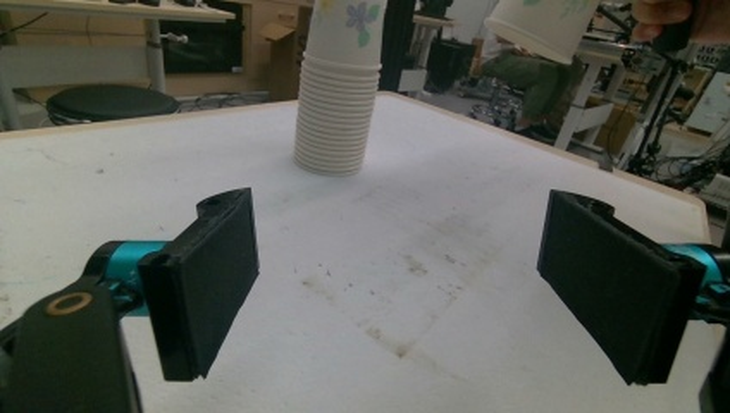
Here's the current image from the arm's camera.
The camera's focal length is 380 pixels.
depth of pixel (317, 334) 193 millimetres
distance pixel (598, 283) and pixel (596, 267) 3 millimetres
Which object lies further away from the lens, pixel (291, 260) or pixel (596, 267)? pixel (291, 260)
Checking: how far is pixel (608, 102) from my camera right now? 2789 millimetres
